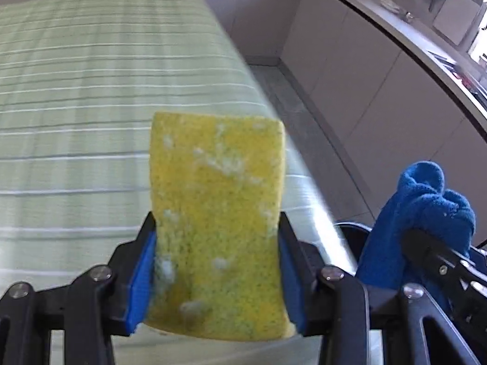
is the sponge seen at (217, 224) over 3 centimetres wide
Yes.
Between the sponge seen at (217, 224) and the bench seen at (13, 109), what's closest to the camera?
The sponge.
